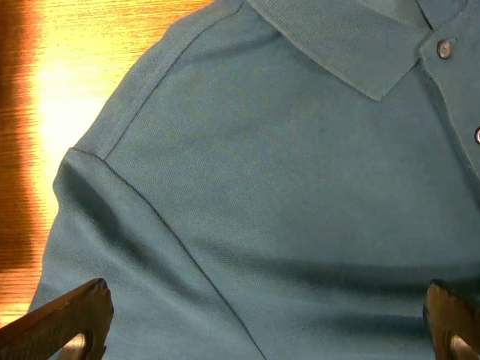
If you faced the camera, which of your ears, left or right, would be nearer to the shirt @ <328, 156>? left
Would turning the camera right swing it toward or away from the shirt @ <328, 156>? toward
